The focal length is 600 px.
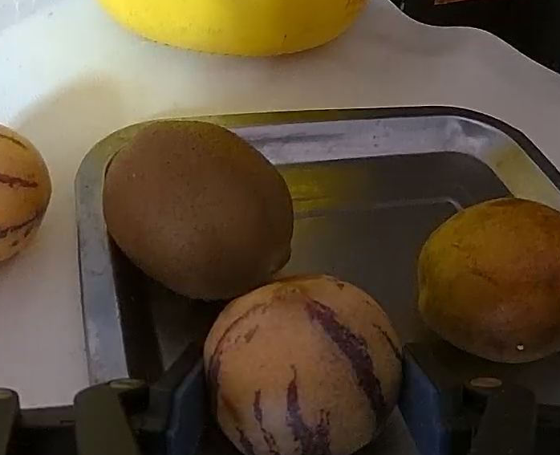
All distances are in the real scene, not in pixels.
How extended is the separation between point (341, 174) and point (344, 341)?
0.134m

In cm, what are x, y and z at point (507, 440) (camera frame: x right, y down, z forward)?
(3.3, 3.1, 7.8)

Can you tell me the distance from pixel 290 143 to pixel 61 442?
18.2 cm

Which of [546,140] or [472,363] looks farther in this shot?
[546,140]

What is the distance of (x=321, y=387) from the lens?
0.394 ft

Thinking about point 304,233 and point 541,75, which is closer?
point 304,233

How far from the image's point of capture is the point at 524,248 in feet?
0.521

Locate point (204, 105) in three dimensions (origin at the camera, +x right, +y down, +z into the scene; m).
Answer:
(-0.036, -0.058, 0.278)

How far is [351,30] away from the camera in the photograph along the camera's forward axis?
36.7cm

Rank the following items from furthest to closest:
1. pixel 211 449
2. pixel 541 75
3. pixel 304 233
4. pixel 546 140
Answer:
pixel 541 75, pixel 546 140, pixel 304 233, pixel 211 449

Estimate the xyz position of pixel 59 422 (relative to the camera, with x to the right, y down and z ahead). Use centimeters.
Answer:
(-3.7, 3.3, 9.2)

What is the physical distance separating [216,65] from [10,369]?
0.202m

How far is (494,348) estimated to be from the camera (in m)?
0.164

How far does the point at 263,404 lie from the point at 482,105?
257 mm

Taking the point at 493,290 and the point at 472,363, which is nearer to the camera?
the point at 493,290

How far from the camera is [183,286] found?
0.580 ft

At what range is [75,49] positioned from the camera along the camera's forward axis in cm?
30.4

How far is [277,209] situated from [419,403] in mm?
82

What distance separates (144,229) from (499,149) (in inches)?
6.99

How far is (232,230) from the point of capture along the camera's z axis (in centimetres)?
16.9

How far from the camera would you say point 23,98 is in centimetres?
26.3

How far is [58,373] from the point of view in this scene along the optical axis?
0.530 feet

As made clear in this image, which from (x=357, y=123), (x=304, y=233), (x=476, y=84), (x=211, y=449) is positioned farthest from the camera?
(x=476, y=84)
